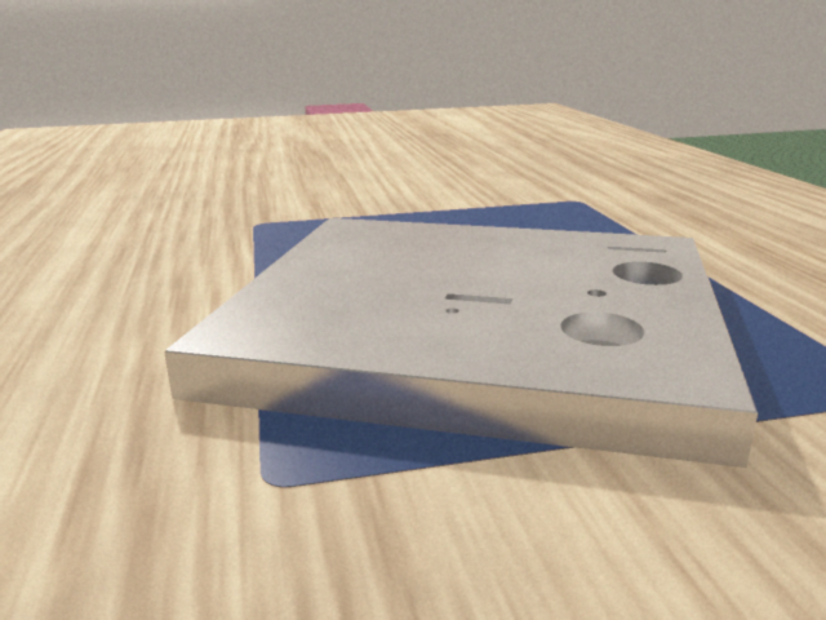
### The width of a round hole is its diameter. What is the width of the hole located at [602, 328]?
1.2 inches

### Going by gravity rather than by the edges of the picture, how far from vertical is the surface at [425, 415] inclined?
0 deg

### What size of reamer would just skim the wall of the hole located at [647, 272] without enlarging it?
1.2 inches

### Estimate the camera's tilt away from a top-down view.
67 deg

